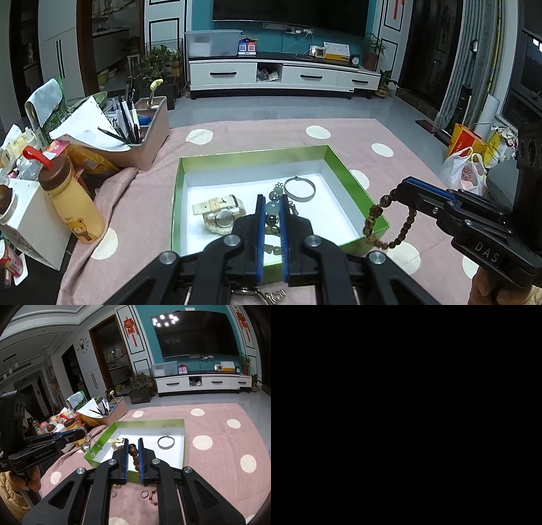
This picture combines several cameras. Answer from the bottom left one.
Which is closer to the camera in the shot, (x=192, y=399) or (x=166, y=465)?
(x=166, y=465)

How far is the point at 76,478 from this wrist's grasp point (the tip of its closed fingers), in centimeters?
8.6

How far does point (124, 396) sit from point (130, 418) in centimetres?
218.9

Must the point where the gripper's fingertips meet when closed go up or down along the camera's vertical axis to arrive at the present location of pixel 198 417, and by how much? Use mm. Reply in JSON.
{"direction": "up", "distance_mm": 28}

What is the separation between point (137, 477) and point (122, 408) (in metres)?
0.456

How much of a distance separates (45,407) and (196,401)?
222.24 inches

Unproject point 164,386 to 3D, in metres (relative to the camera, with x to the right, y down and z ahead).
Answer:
(0.551, -0.508, 1.776)

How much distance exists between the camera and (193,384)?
1581 millimetres

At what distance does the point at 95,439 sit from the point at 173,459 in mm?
367

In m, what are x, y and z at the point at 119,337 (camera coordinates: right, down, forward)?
(-0.600, -3.095, 3.273)

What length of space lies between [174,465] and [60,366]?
4.279 meters

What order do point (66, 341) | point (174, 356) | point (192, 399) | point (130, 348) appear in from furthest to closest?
point (66, 341) → point (130, 348) → point (174, 356) → point (192, 399)

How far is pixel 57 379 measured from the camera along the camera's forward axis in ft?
9.254

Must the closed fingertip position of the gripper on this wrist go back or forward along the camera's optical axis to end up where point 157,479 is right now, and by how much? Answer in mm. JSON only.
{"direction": "back", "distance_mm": 68}

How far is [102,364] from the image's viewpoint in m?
2.473

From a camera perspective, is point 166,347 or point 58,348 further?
point 58,348

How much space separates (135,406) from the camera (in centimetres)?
189.1

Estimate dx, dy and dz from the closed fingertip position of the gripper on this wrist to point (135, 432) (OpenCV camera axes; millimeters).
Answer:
(5, 37, 291)

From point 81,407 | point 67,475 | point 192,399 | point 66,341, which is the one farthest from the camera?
point 66,341

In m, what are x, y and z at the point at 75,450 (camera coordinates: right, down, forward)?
(-0.279, 0.172, 0.421)

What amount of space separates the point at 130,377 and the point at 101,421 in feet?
12.100

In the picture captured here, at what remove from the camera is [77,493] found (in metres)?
0.042

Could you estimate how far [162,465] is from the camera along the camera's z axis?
7.1cm

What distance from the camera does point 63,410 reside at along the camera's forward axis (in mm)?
678

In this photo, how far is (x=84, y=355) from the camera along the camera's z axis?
7.930 feet

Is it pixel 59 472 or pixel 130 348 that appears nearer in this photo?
pixel 59 472

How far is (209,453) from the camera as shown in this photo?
0.239 meters
